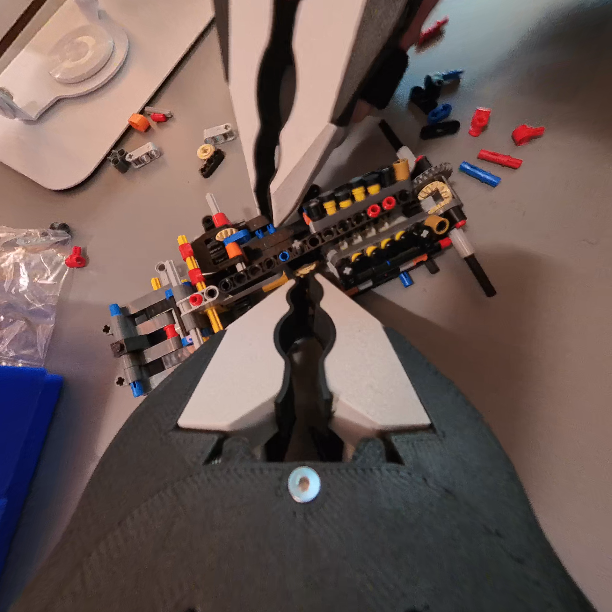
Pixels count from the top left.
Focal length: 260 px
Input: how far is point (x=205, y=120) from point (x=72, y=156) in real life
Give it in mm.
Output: 111
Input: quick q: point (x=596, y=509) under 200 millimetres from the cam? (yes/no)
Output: Yes
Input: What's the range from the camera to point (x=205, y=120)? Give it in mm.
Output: 199
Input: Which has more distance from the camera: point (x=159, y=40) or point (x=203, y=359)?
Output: point (x=159, y=40)
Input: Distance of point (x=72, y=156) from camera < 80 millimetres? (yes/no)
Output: No
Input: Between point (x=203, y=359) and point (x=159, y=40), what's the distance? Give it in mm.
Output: 299
